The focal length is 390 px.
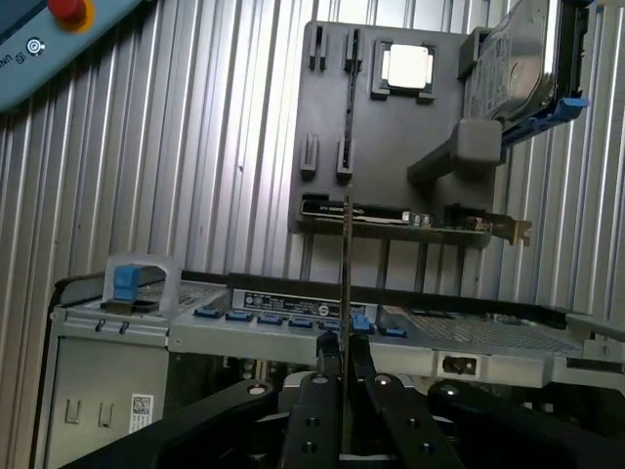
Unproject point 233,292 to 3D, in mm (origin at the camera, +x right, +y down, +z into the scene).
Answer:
(-77, 53, 379)

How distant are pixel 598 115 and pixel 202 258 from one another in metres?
0.441

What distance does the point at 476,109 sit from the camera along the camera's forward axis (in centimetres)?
34.6

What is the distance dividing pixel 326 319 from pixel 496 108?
236mm

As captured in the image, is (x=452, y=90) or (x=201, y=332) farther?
(x=452, y=90)

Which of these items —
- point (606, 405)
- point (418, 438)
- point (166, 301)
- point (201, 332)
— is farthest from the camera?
point (606, 405)

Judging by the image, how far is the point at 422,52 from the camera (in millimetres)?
375

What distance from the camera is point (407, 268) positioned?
0.398 metres

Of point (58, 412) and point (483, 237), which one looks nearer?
point (58, 412)

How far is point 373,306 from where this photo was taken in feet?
1.238

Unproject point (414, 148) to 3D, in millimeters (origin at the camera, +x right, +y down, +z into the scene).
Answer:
(104, -92, 386)

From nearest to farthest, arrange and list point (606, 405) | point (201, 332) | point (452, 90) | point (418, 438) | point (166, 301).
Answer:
point (418, 438) < point (201, 332) < point (166, 301) < point (606, 405) < point (452, 90)

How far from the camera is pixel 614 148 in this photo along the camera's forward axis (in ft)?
1.317

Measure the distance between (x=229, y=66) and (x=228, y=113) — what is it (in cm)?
4.9

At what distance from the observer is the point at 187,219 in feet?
1.289

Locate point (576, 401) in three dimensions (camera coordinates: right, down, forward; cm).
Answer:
(24.1, 14.7, 34.5)

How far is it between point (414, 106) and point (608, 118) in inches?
8.29

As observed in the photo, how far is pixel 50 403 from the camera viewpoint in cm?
22.6

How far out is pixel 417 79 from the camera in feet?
1.229

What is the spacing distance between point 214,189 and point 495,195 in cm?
29.1

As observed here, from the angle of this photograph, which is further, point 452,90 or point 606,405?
point 452,90

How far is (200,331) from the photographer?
226 millimetres

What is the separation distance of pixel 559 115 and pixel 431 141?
15.4cm
